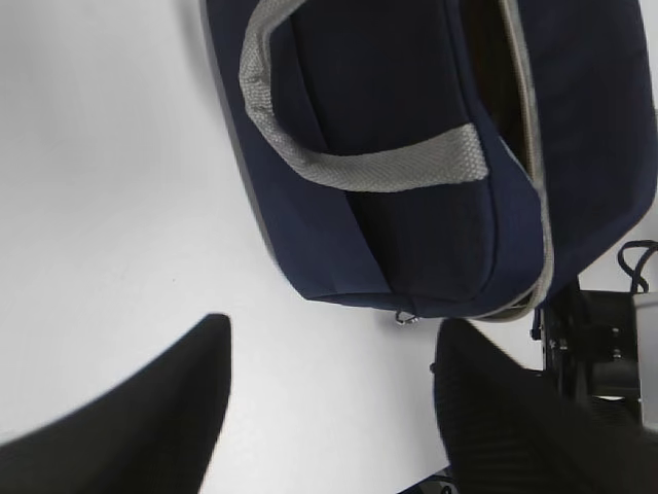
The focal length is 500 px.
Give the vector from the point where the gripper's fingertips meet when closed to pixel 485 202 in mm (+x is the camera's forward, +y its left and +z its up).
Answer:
(45, -49, 41)

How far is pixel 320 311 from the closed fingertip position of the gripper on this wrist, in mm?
270

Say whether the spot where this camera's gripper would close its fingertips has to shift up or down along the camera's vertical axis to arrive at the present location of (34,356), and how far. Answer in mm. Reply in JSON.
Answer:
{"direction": "down", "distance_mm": 47}

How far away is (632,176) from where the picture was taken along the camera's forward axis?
0.706 ft

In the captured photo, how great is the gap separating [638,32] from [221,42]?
0.233 metres

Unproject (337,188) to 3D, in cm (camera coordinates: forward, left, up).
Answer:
(23.3, -0.4, 1.9)

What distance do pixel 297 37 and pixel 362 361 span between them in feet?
0.865

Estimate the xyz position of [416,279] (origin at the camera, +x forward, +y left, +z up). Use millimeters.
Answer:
(216, -37, -21)

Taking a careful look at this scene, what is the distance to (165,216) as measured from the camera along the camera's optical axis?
0.350 meters

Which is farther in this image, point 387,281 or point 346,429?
point 346,429

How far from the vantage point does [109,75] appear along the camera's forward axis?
1.121 ft

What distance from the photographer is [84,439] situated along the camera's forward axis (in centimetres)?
6.6

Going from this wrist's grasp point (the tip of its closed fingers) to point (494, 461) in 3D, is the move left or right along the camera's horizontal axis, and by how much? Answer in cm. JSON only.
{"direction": "right", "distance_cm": 2.5}

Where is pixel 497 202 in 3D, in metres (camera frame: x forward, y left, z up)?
(0.166, -0.055, 0.009)

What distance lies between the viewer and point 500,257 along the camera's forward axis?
0.175 metres

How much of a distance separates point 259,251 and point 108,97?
14.6 cm

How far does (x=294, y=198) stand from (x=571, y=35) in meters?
0.153

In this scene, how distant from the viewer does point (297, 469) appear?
0.375 metres

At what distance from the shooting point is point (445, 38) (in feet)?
0.490

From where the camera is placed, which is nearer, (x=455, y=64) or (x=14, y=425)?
(x=455, y=64)

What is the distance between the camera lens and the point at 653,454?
0.067 meters

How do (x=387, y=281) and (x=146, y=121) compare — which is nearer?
(x=387, y=281)

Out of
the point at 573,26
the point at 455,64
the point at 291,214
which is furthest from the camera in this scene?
the point at 291,214

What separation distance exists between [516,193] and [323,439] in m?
0.281

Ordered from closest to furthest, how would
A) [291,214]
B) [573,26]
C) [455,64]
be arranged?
1. [455,64]
2. [573,26]
3. [291,214]

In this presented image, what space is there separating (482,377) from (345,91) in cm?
13.8

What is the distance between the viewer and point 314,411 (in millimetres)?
382
